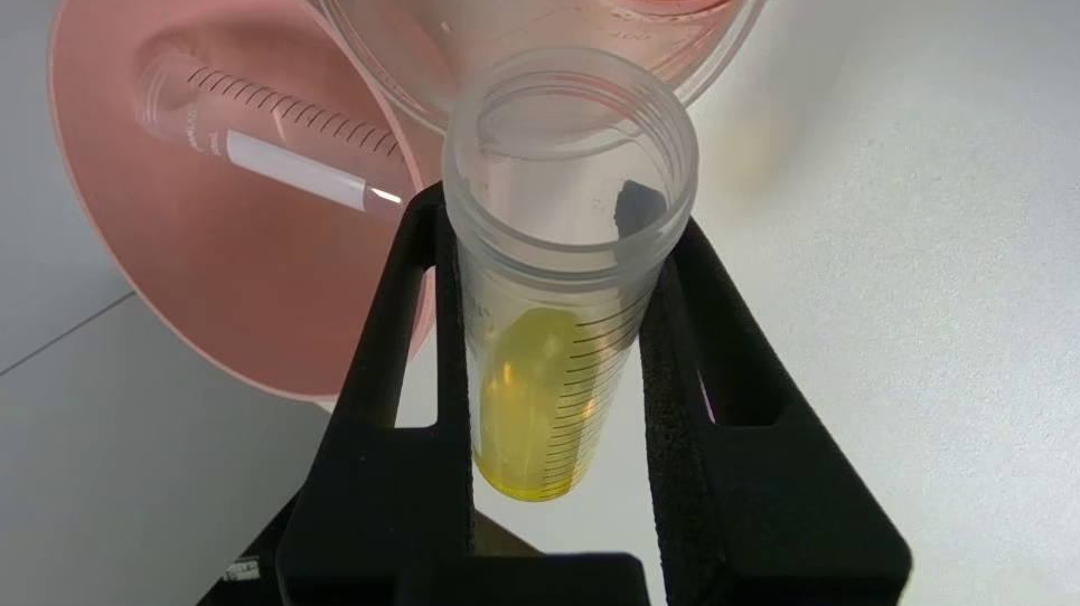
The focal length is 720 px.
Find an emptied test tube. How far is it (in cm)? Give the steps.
Location: (251, 125)
Opposite edges: (262, 173), (290, 97)
Apparent size = √((290 - 262)² + (173 - 97)²) = 81 px
Real size ≈ 2.7 cm
Distance from the camera = focal length · real size / apparent size = 720 · 2.7 / 81 = 24.0 cm
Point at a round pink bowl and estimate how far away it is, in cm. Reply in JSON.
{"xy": [246, 256], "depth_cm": 28.4}
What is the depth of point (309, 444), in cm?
78.1
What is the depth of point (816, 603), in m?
0.06
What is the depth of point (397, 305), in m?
0.10
